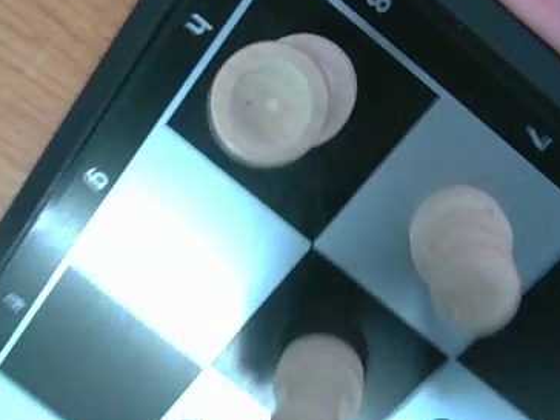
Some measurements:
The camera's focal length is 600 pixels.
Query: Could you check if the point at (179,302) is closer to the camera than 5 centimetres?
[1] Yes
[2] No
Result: 2
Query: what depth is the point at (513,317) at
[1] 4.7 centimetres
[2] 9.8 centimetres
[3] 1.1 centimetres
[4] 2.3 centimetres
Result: 2
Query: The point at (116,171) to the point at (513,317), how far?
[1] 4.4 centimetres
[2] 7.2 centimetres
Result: 2
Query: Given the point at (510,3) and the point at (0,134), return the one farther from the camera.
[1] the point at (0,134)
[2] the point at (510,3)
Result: 1
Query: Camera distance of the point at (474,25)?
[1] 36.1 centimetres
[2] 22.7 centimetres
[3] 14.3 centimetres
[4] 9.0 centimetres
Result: 4
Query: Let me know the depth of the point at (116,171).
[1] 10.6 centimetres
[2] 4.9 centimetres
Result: 1
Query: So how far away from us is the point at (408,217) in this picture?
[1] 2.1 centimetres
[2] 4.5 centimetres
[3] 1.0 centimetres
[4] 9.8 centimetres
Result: 4
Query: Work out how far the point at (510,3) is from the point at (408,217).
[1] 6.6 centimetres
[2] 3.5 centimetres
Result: 2
